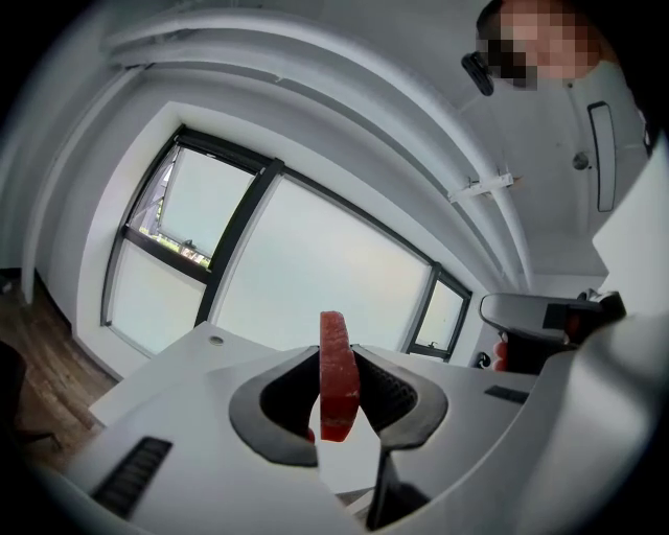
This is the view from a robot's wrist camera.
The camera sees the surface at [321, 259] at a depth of 114 cm.
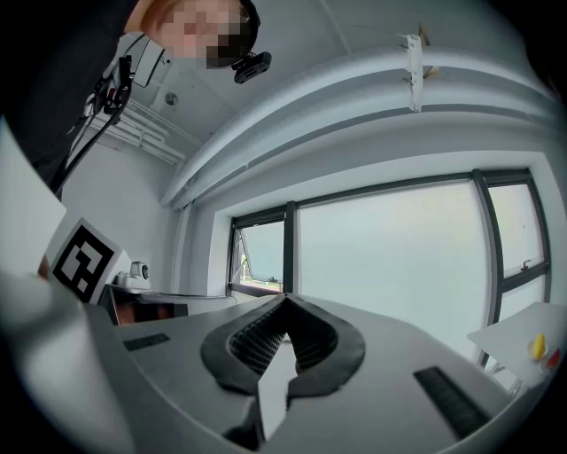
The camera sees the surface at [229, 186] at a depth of 144 cm.
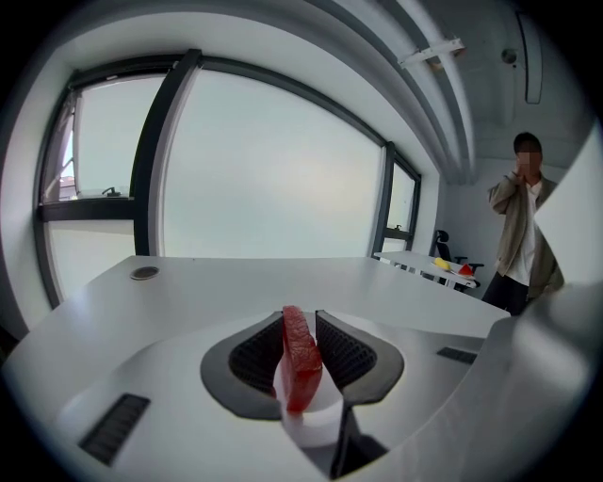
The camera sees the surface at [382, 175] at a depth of 121 cm.
